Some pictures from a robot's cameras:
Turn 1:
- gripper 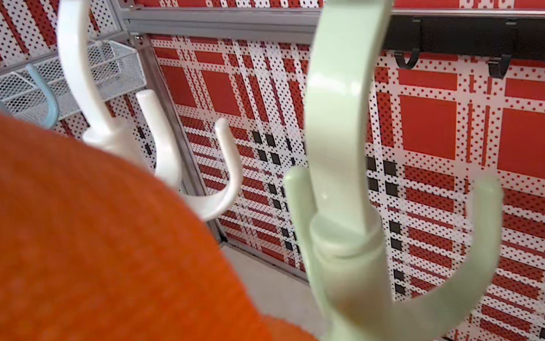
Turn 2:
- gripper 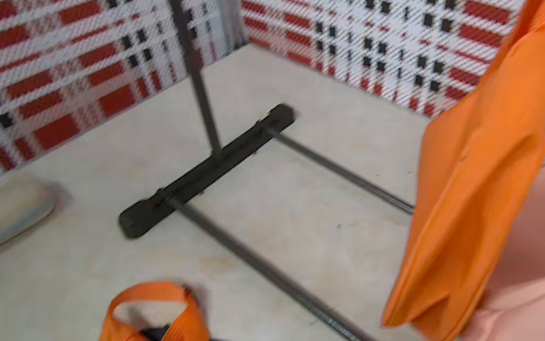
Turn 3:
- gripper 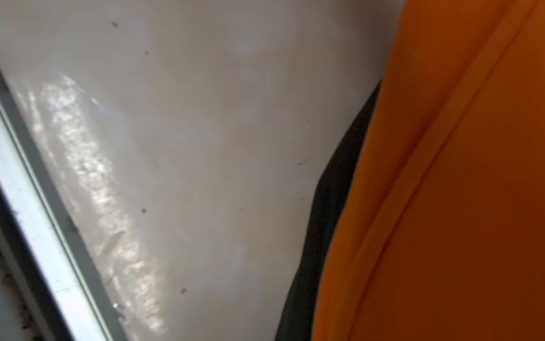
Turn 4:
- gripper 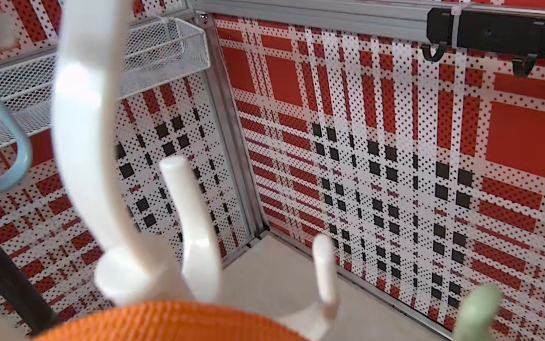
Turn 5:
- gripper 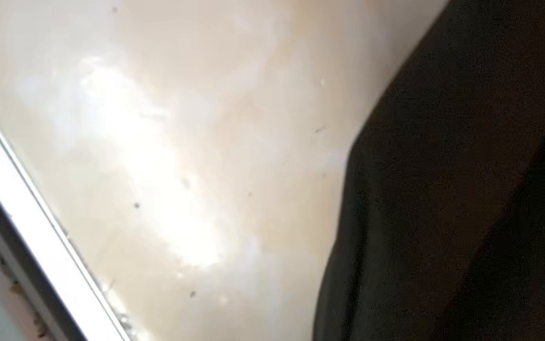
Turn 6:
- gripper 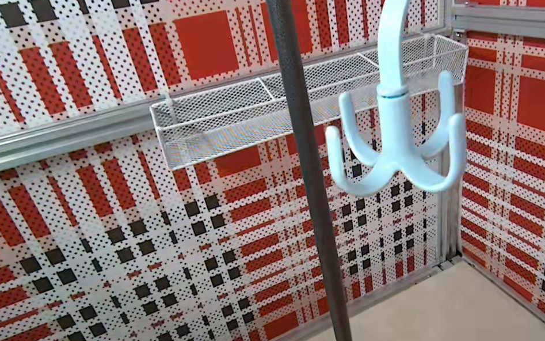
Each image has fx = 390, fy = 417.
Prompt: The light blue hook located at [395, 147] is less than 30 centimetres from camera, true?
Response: Yes.

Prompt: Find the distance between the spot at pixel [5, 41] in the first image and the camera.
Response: That's 62.2 centimetres.

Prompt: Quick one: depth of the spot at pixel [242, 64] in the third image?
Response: 11.0 centimetres, roughly.

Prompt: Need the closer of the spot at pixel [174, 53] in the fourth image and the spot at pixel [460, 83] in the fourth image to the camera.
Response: The spot at pixel [460, 83] in the fourth image is nearer the lens.

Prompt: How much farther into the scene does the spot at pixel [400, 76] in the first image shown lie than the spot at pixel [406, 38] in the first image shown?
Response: The spot at pixel [400, 76] in the first image shown is 7.1 centimetres farther back.

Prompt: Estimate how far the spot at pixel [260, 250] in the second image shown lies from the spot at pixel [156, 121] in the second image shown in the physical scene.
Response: 32.8 centimetres

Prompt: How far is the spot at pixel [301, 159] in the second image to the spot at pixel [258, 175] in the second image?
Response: 7.1 centimetres or so.

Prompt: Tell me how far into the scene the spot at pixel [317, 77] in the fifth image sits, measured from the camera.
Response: It's roughly 8.8 centimetres from the lens.

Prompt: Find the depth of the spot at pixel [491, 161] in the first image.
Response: That's 39.8 centimetres.

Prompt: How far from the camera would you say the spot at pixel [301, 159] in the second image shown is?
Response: The depth is 60.2 centimetres.

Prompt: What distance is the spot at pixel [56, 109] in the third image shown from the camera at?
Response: Roughly 10.8 centimetres.

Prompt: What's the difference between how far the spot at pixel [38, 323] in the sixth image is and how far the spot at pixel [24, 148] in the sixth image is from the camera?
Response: Close to 9.2 centimetres.

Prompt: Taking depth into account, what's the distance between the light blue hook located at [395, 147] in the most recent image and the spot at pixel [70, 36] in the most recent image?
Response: ~45.3 centimetres

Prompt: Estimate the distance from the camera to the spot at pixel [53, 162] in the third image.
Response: That's 10.8 centimetres.

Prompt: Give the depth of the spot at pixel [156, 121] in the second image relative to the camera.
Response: It's about 70.5 centimetres away.

